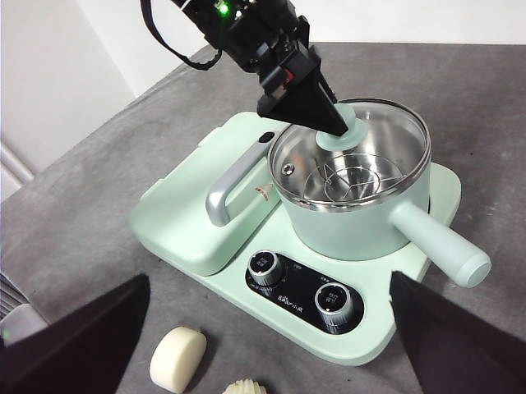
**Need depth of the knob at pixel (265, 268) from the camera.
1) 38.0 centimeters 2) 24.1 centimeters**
1

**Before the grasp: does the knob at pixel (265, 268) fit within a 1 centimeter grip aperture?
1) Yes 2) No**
2

